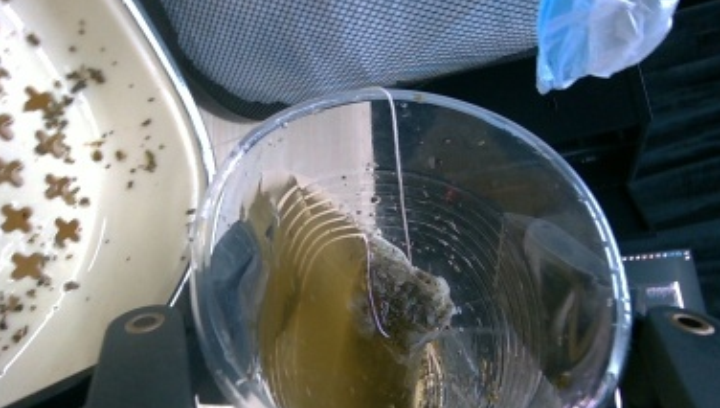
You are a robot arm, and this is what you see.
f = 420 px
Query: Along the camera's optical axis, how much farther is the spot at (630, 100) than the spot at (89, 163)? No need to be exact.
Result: around 1365 millimetres
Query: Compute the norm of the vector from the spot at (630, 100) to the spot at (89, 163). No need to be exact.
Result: around 1748 millimetres
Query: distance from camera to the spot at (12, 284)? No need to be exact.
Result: around 99 millimetres
